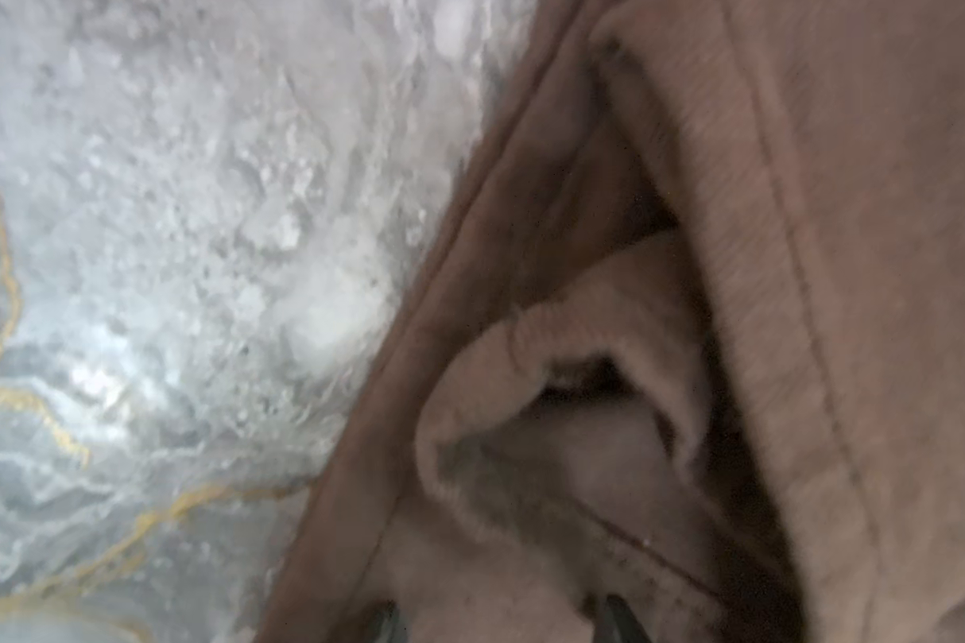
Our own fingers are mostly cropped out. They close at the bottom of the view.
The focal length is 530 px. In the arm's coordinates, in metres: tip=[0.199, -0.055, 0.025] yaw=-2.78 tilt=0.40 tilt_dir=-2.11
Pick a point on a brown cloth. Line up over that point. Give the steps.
Brown cloth: pixel (924, 336)
Going straight down, the gripper lands at: (474, 590)
Gap right in the image ≈ 0.058 m
Gap up in the image ≈ 0.052 m
Image right, in the arm's axes = (cos(yaw), sin(yaw)) = (cos(-2.78), sin(-2.78)) = (-0.935, -0.354)
Image up, in the arm's axes = (-sin(yaw), cos(yaw)) = (0.354, -0.935)
Move = gap right × image right + gap up × image up = 0.058 × (-0.935, -0.354) + 0.052 × (0.354, -0.935) = (-0.036, -0.069) m
Goal = tip + move = (0.199, -0.055) + (-0.036, -0.069) = (0.163, -0.124) m
Distance to move = √((-0.036)² + (-0.069)²) = 0.078 m
Lined up before moving (within 0.02 m)? 0.078 ≥ 0.02, so no
